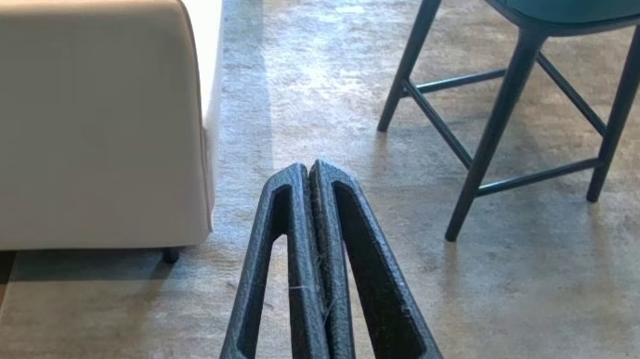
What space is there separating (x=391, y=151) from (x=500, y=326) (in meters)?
0.501

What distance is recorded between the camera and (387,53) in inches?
69.54

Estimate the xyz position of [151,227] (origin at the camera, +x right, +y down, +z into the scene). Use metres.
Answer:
(-0.307, 0.090, 1.062)

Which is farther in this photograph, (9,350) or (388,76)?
(388,76)

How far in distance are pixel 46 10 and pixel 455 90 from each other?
46.65 inches

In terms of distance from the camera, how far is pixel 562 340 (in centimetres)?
121.5

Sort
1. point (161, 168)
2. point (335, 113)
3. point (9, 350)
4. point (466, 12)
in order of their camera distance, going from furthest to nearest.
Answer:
point (466, 12) → point (335, 113) → point (9, 350) → point (161, 168)

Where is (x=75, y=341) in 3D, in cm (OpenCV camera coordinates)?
(-47.8, 31.9, 111.5)

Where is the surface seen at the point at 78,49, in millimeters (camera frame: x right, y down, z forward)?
(-318, -169, 768)

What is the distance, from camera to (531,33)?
3.406 ft

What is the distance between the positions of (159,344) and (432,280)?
57.6cm

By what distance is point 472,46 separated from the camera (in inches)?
71.57

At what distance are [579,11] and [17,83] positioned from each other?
2.789ft

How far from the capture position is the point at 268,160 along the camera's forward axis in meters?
1.460

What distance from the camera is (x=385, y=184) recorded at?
1444mm

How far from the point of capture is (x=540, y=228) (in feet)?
4.580

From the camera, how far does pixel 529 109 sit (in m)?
1.653

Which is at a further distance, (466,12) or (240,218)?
(466,12)

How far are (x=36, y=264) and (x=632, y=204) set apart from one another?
135.2 centimetres

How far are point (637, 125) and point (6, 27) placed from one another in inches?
59.84

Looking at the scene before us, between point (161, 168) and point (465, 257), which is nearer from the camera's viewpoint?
point (161, 168)

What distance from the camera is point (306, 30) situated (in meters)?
1.811

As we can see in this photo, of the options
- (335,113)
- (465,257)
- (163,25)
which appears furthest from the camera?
(335,113)
